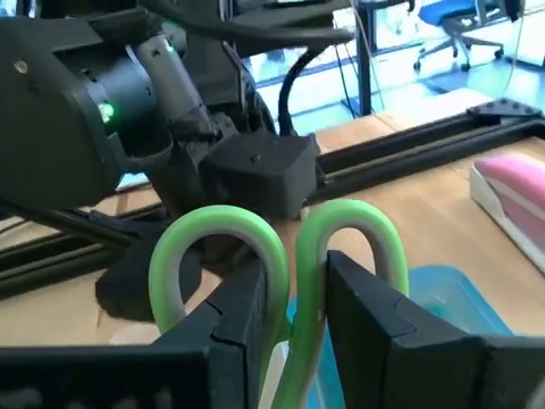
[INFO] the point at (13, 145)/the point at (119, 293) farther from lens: The point at (119, 293)
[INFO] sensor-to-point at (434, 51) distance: 320.6 centimetres
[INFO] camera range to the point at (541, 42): 293.1 centimetres
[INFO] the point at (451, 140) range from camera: 47.1 centimetres
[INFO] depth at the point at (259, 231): 10.2 centimetres
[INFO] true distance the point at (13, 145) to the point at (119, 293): 9.4 centimetres
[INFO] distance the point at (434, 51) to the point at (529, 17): 80.4 centimetres
